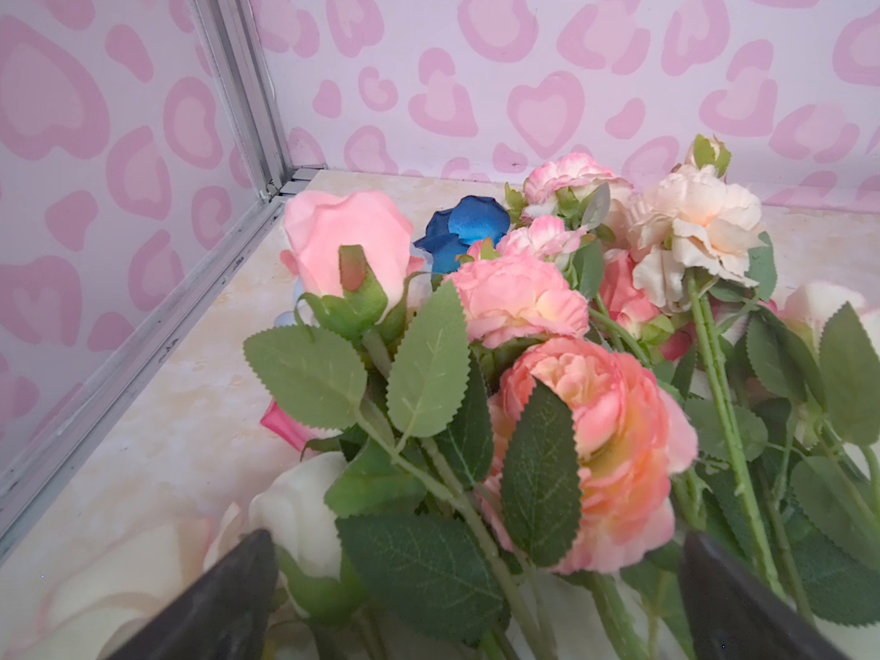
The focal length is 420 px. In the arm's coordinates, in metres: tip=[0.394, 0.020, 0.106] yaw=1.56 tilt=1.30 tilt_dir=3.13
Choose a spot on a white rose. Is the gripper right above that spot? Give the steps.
White rose: at (288, 508)
Going straight down, the gripper lands at: (467, 615)
Offset right in the image: about -0.065 m
Offset up in the image: about 0.034 m
Image right, in the arm's axes = (cos(yaw), sin(yaw)) = (cos(1.56), sin(1.56)) = (0.011, 1.000)
Image up, in the arm's axes = (-sin(yaw), cos(yaw)) = (-1.000, 0.011)
Move = offset right * image right + offset up * image up = -0.065 * (0.011, 1.000) + 0.034 * (-1.000, 0.011) = (-0.035, -0.065) m
Goal = tip + move = (0.394, 0.020) + (-0.035, -0.065) = (0.359, -0.045) m
Distance to move = sqrt((-0.035)^2 + (-0.065)^2) = 0.074 m
Lined up (within 0.02 m)? 0.074 >= 0.02, so no
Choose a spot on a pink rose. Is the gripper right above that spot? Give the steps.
Pink rose: at (636, 435)
Going straight down, the gripper lands at: (467, 615)
Offset right in the image: about 0.052 m
Offset up in the image: about 0.037 m
Image right, in the arm's axes = (cos(yaw), sin(yaw)) = (cos(1.56), sin(1.56)) = (0.011, 1.000)
Image up, in the arm's axes = (-sin(yaw), cos(yaw)) = (-1.000, 0.011)
Move = offset right * image right + offset up * image up = 0.052 * (0.011, 1.000) + 0.037 * (-1.000, 0.011) = (-0.036, 0.052) m
Goal = tip + move = (0.394, 0.020) + (-0.036, 0.052) = (0.358, 0.072) m
Distance to move = sqrt((-0.036)^2 + 0.052^2) = 0.063 m
Lined up (within 0.02 m)? 0.063 >= 0.02, so no
